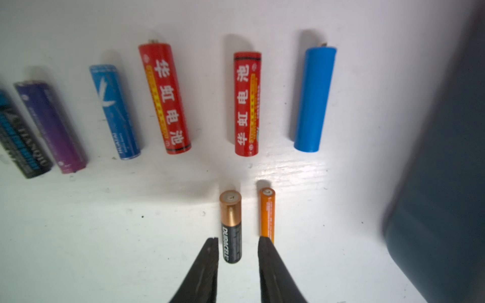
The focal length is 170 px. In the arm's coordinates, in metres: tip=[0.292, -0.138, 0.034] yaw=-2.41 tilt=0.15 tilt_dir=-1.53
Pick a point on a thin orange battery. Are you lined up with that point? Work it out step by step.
Thin orange battery: at (267, 212)
Going straight down, the gripper lands at: (238, 226)
Gap right in the picture ≈ 0.019 m
Gap up in the picture ≈ 0.007 m
Picture right, in the arm's axes = (cos(yaw), sin(yaw)) = (cos(-2.41), sin(-2.41)) = (-0.744, -0.668)
Picture up, in the arm's axes = (-sin(yaw), cos(yaw)) = (0.668, -0.744)
Move = gap right × picture right + gap up × picture up = 0.019 × (-0.744, -0.668) + 0.007 × (0.668, -0.744) = (-0.009, -0.018) m
Goal = tip + move = (0.292, -0.138) + (-0.009, -0.018) = (0.283, -0.156) m
Length of the move = √((-0.009)² + (-0.018)²) = 0.02012 m
Lined up (within 0.02 m)? 0.02012 ≥ 0.02, so no
